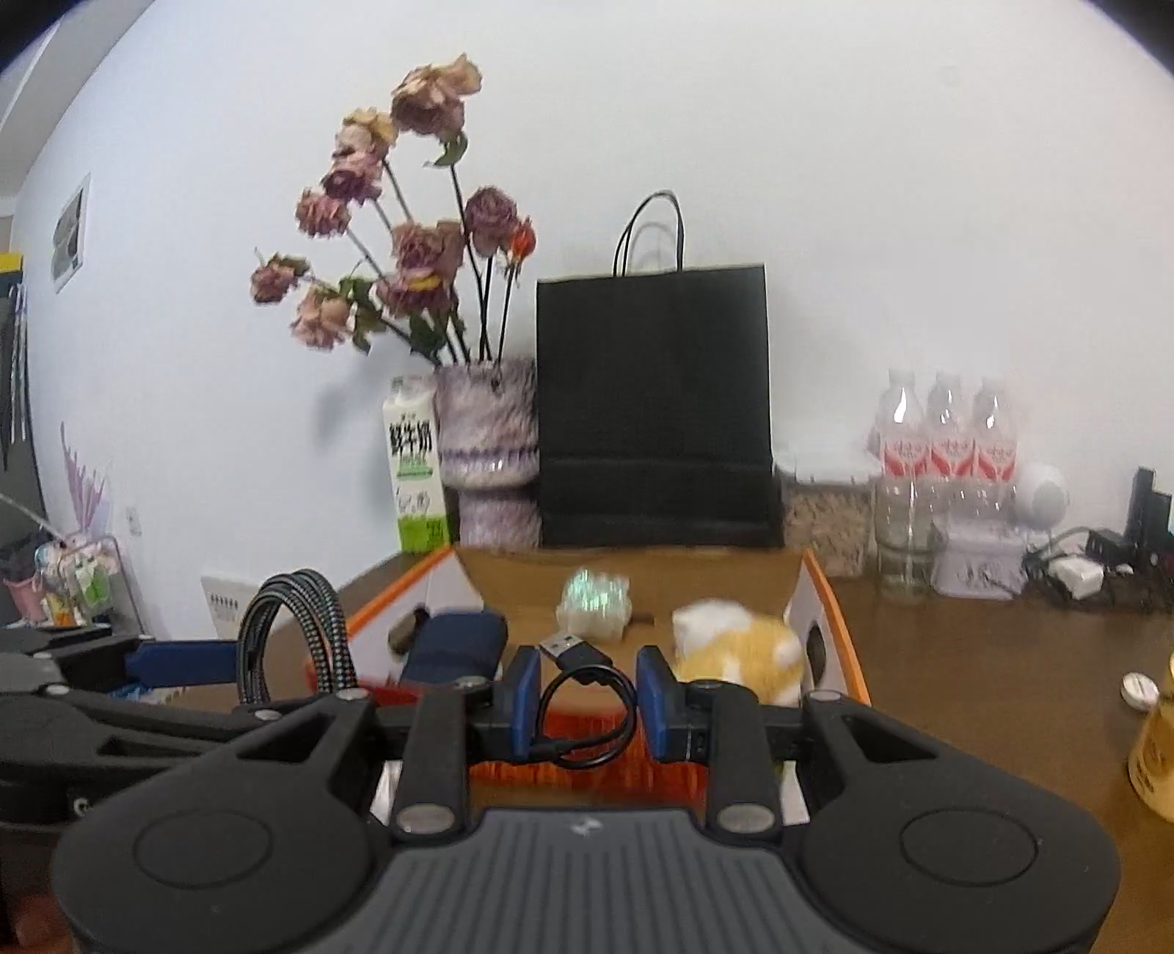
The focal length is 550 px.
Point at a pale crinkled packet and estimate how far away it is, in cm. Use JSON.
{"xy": [595, 599], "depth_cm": 43.8}
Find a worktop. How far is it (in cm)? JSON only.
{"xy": [991, 661], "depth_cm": 35.8}
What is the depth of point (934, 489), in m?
0.509
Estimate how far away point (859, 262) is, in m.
0.524
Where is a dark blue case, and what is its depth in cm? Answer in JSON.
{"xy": [459, 646], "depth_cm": 37.8}
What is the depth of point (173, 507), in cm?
108.1
